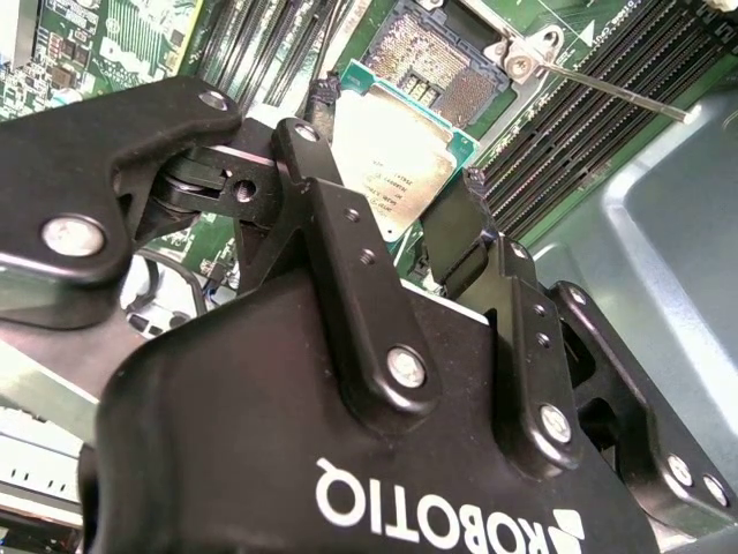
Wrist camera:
Q: between the point at column 413, row 245 and the point at column 627, row 283 which is further from camera
A: The point at column 413, row 245
Q: between the point at column 183, row 433 and the point at column 160, row 178 which is further from camera
A: The point at column 160, row 178
Q: between the point at column 684, row 27 and the point at column 498, row 398 which is further from camera
A: The point at column 684, row 27
